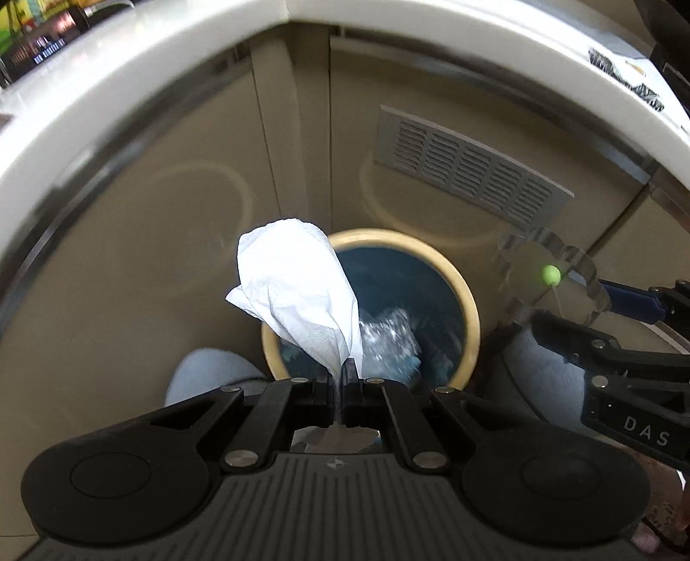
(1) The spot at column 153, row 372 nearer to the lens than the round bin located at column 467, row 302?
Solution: yes
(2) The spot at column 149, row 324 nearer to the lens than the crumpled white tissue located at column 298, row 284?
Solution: no
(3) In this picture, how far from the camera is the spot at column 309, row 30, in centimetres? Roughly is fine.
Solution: 26cm
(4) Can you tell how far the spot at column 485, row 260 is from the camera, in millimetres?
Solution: 421mm
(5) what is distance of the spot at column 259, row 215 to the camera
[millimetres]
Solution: 403mm
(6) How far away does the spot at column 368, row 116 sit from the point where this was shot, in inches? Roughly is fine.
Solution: 13in
